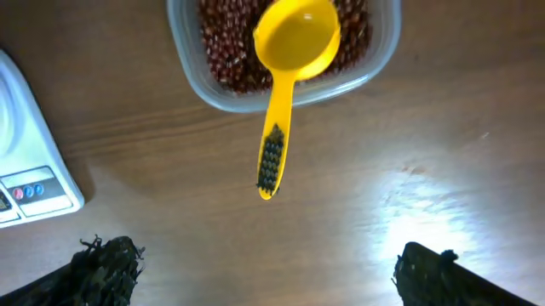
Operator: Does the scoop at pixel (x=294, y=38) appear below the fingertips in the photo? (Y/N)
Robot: N
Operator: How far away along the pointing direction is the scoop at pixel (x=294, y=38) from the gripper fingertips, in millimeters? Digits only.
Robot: 159
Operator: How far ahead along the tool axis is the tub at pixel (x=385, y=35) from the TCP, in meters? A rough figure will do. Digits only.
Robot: 0.15
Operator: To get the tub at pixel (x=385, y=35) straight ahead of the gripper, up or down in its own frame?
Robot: up
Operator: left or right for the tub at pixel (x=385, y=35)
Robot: right
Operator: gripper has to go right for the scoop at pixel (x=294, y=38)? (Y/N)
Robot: Y
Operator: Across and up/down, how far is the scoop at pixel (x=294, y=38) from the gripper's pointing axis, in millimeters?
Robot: right by 18, then up by 63
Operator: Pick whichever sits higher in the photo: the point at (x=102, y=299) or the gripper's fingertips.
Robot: the gripper's fingertips
